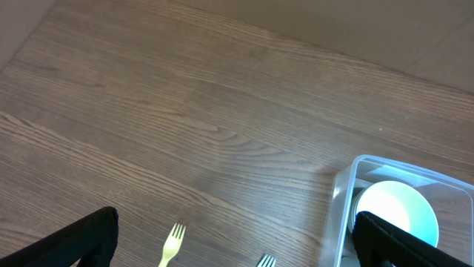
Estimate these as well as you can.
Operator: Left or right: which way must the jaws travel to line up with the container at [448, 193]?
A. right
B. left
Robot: A
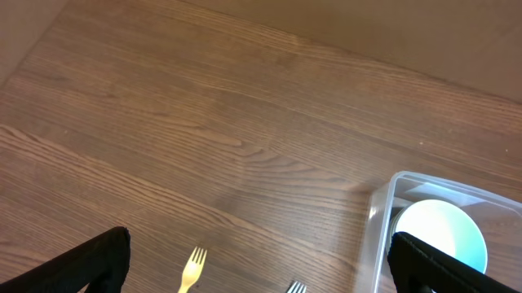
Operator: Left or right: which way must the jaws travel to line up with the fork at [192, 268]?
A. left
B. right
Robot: A
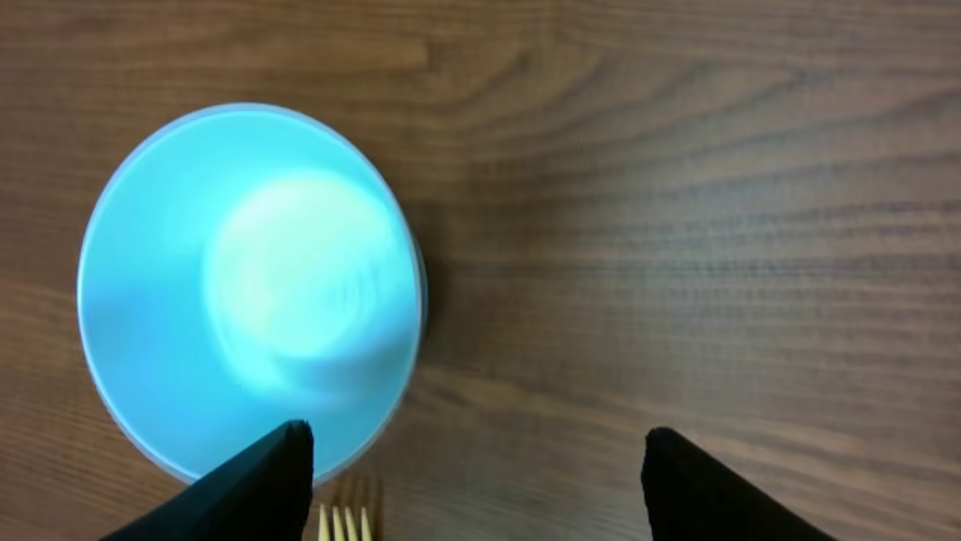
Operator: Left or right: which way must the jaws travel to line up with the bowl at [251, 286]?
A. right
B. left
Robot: B
